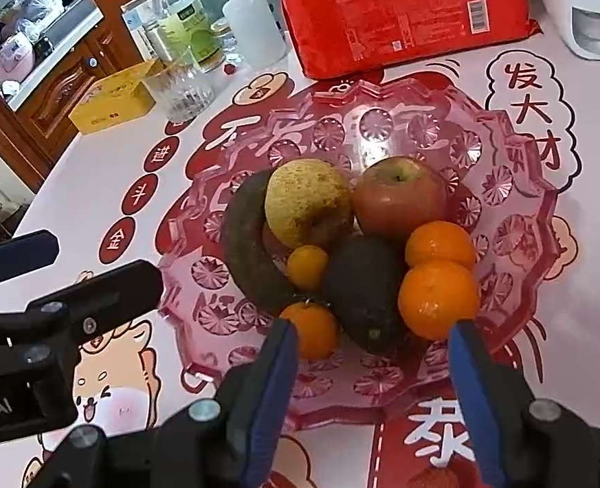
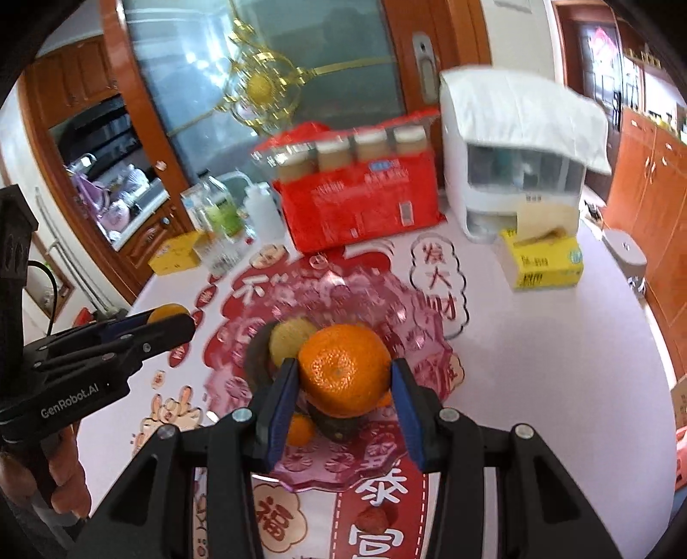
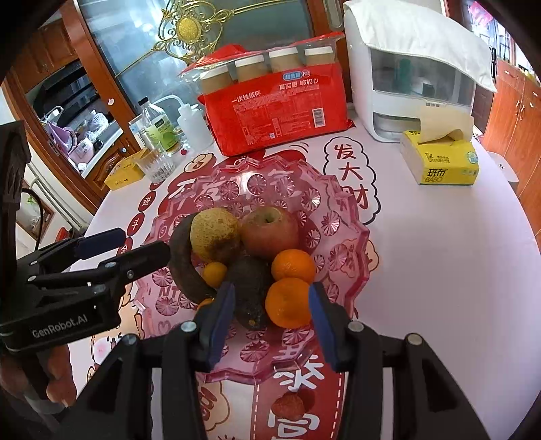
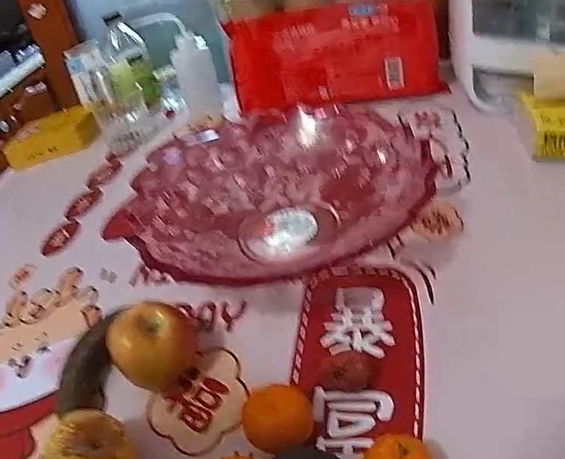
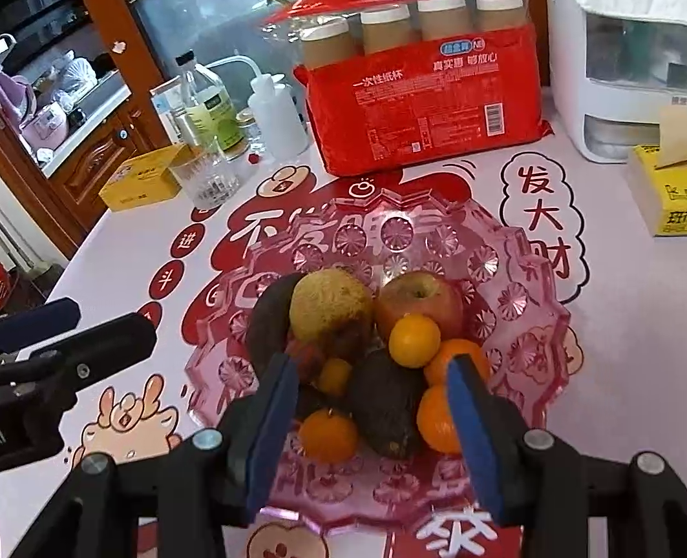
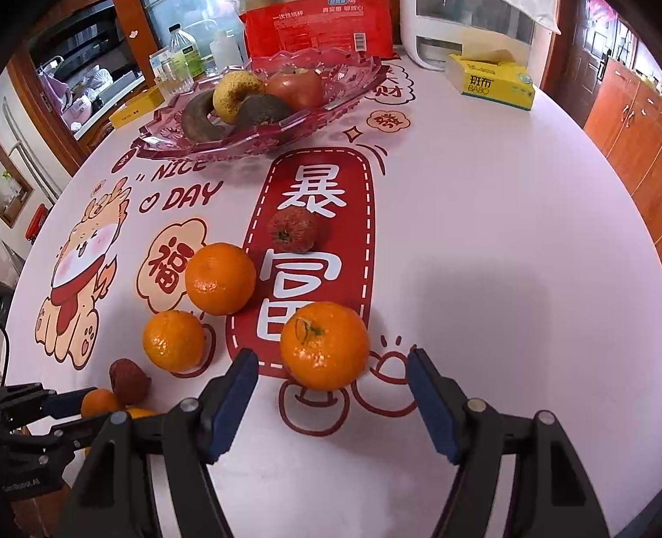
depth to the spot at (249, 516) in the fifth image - 67 millimeters
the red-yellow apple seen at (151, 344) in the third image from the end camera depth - 310 millimeters
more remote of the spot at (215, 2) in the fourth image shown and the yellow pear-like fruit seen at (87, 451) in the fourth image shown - The spot at (215, 2) in the fourth image shown
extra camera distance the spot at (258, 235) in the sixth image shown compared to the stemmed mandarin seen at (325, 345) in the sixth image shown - 81 millimeters
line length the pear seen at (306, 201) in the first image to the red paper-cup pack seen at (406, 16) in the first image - 267 millimeters
